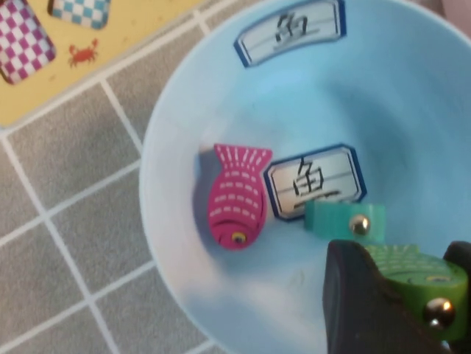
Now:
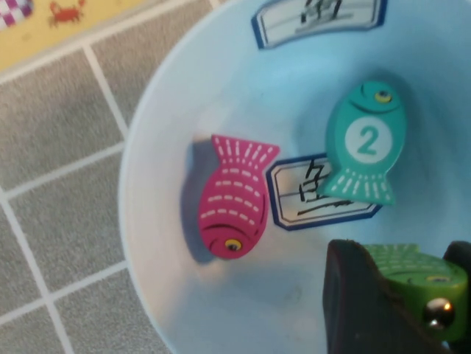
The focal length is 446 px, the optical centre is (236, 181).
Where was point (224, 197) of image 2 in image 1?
[228, 196]
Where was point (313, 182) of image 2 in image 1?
[304, 177]
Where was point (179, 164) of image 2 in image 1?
[188, 172]
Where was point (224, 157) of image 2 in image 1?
[225, 162]
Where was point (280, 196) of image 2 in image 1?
[278, 192]
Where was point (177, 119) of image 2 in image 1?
[181, 135]
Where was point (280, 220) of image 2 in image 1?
[280, 214]
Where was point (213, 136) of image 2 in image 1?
[215, 145]
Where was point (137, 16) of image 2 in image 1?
[142, 51]
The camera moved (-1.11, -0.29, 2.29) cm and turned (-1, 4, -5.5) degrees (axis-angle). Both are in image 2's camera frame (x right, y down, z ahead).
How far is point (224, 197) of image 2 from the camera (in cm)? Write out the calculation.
Same point in image 1: (228, 196)
Lens distortion: small
With the camera's turn undone = (228, 196) rotated by (1, -4, 5.5) degrees = (196, 186)
Disparity in x = 196 − 224 = -28 px
Pixels from centre = 196 − 236 = -40 px
Depth = (focal length × move right − pixels from centre × move ahead) / disparity = (446 × (-1.11) − (-40) × 2.29) / (-28) = (-495.06 − (-91.6)) / (-28) = -403.46 / (-28) = 14.4 cm
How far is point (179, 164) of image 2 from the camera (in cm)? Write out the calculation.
Same point in image 1: (188, 172)
Lens distortion: small
With the camera's turn undone = (188, 172) rotated by (1, -4, 5.5) degrees = (158, 158)
Disparity in x = 158 − 179 = -21 px
Pixels from centre = 158 − 236 = -78 px
Depth = (focal length × move right − pixels from centre × move ahead) / disparity = (446 × (-1.11) − (-78) × 2.29) / (-21) = (-495.06 − (-178.62)) / (-21) = -316.44 / (-21) = 15.1 cm
